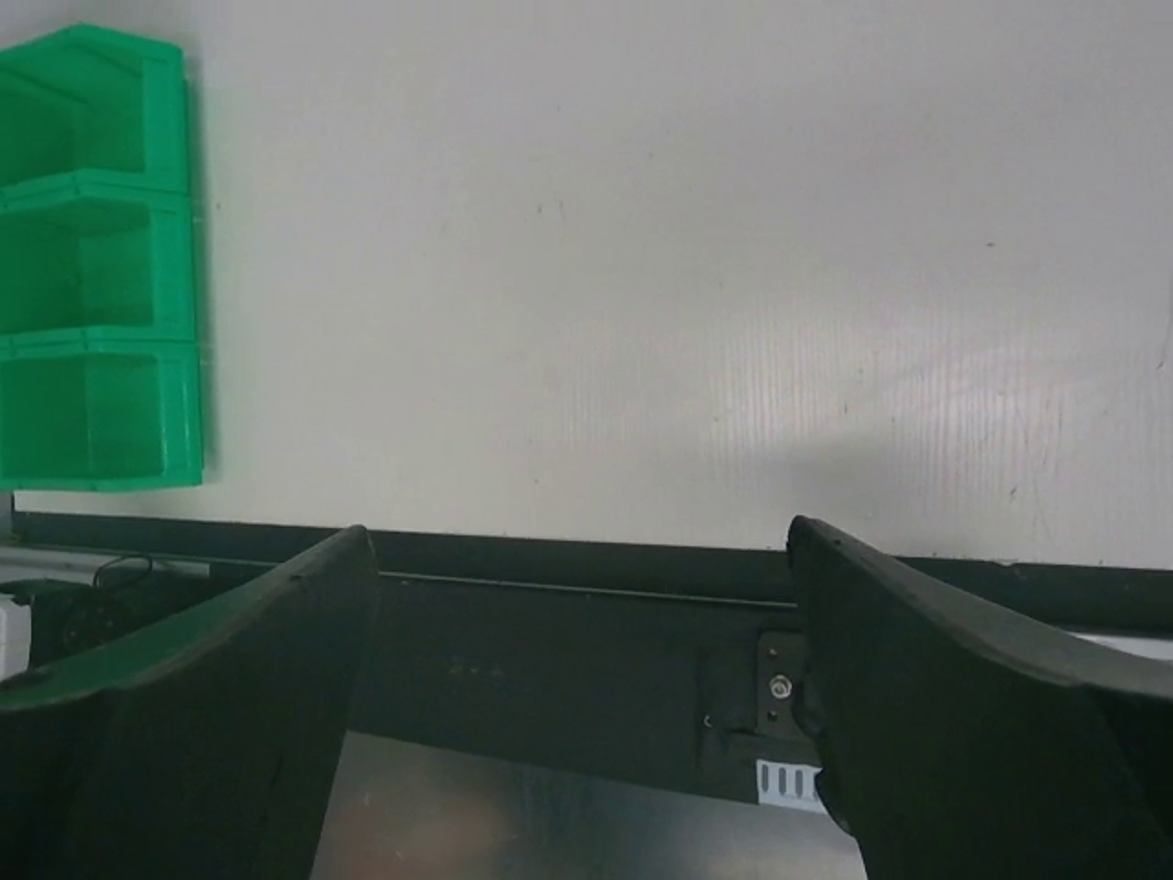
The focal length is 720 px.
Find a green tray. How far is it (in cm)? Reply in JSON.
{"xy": [99, 417], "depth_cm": 66.8}
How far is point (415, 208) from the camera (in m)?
0.54
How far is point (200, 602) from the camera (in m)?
0.61
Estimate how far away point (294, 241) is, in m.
0.58
